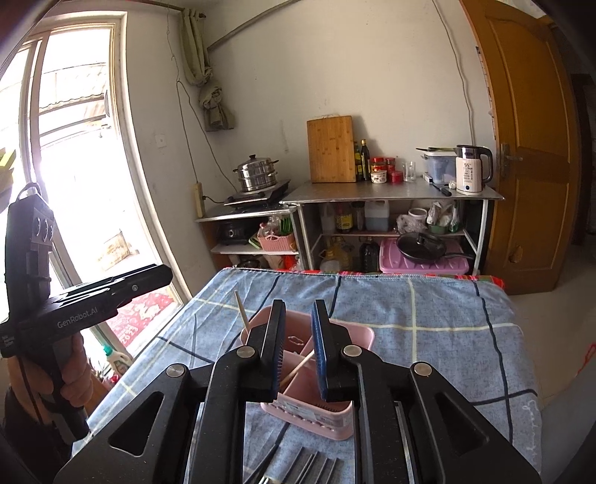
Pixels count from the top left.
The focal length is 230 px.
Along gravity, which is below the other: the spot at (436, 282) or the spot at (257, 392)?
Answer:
It's the spot at (436, 282).
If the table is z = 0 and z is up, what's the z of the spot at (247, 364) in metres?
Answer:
It's 0.262 metres up.
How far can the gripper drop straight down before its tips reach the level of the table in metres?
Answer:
The tips are 0.233 metres up.
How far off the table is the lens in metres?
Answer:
It's 0.324 metres up.
